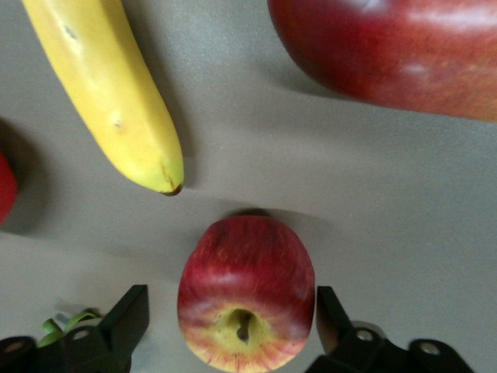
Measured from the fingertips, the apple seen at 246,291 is 5 cm away.
